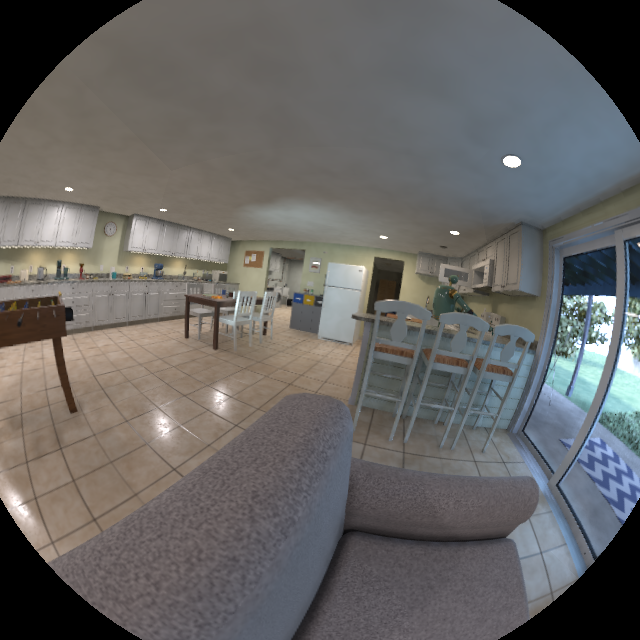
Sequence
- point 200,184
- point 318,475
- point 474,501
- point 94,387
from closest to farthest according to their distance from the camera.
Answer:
point 318,475 < point 474,501 < point 94,387 < point 200,184

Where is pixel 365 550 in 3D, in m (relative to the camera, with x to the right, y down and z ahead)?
(0.129, 0.653, 0.369)

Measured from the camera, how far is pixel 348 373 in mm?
3008

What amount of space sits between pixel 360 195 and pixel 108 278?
466.5 cm

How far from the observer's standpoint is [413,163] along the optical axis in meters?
1.318

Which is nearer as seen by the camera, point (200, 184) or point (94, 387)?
point (94, 387)

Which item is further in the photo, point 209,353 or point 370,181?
point 209,353

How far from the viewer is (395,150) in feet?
3.976

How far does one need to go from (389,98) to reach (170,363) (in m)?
3.222

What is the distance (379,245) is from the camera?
460.0 cm

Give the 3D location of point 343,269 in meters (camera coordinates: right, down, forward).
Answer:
(0.474, -1.019, 4.358)

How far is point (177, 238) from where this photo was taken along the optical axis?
4.135 metres

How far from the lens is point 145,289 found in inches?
133.89

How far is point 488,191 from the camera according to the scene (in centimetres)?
129.0

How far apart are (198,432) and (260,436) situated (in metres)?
1.424

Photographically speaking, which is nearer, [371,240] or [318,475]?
[318,475]

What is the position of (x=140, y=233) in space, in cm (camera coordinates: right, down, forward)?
(-363.6, -175.2, 318.1)

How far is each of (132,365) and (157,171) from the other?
7.364ft

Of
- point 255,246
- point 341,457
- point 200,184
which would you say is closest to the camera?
point 341,457

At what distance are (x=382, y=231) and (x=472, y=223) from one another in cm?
164.7

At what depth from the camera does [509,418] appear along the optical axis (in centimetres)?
158.6

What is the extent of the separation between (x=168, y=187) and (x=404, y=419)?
390.8cm

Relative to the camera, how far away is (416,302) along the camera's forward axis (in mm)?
4747
